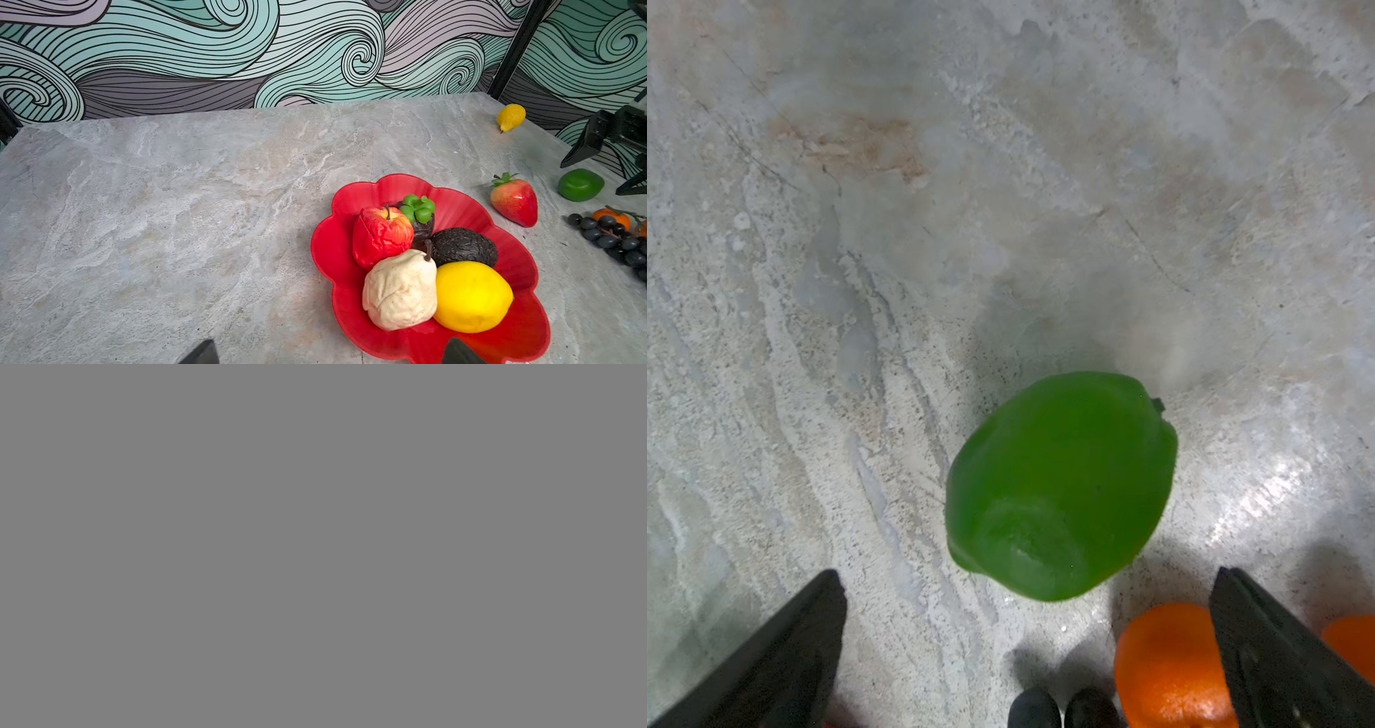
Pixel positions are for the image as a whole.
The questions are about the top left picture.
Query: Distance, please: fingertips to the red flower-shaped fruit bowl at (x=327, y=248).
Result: Roughly 0.192 m.
